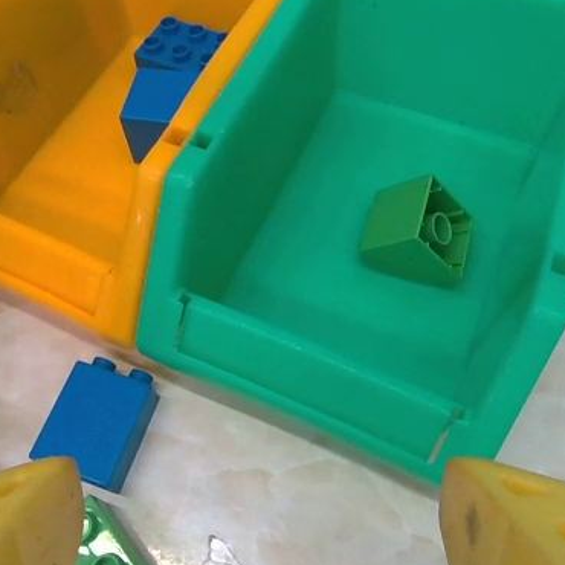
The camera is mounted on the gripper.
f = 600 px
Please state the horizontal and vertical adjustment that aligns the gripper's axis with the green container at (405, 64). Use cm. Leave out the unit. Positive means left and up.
-6.7, 3.5
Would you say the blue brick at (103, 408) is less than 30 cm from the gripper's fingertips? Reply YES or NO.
YES.
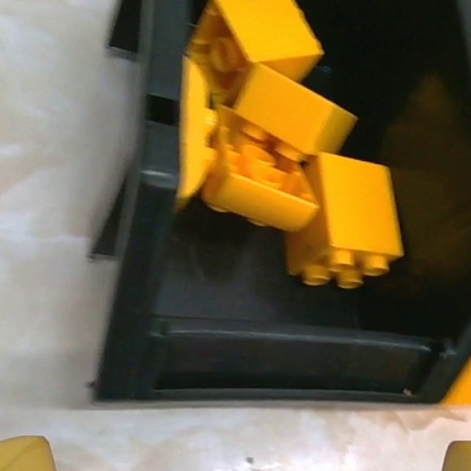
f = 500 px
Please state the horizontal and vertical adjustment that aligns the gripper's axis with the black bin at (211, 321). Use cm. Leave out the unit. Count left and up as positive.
1.0, 0.3
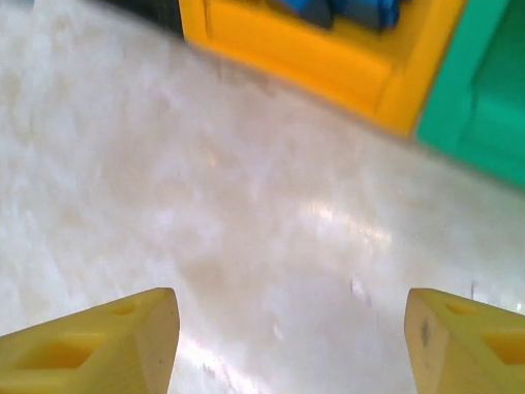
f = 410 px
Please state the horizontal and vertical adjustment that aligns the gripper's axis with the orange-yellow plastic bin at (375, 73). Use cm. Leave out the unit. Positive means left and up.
-3.3, 3.2
